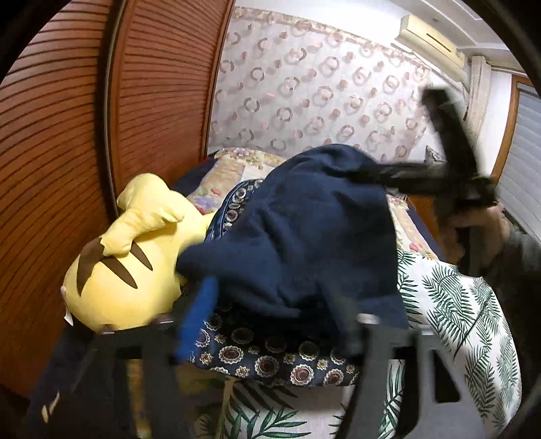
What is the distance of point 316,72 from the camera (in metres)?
1.448

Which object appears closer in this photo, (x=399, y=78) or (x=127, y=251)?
(x=127, y=251)

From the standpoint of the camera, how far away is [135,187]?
1.151 ft

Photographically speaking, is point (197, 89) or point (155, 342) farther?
point (197, 89)

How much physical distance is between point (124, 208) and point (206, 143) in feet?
2.745

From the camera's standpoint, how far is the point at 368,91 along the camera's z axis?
4.774 ft

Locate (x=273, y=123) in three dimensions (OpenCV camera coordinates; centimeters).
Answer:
(7.2, -97.1, 177.2)

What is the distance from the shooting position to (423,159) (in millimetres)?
1712

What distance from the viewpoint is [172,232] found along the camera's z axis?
409mm

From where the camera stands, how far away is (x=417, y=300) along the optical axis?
225 mm

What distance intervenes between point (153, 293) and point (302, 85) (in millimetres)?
1928

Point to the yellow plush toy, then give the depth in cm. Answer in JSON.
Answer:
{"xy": [128, 257], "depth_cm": 30.0}

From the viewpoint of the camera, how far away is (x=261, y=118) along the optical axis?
1758 mm

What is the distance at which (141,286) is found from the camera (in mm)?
293

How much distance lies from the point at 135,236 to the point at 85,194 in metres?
0.261

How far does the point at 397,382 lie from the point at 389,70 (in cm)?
224.0

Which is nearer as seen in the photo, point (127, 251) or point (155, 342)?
point (155, 342)

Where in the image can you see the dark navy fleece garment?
(304,230)

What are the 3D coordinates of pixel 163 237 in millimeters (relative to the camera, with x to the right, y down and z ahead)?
(-204, 18, 386)
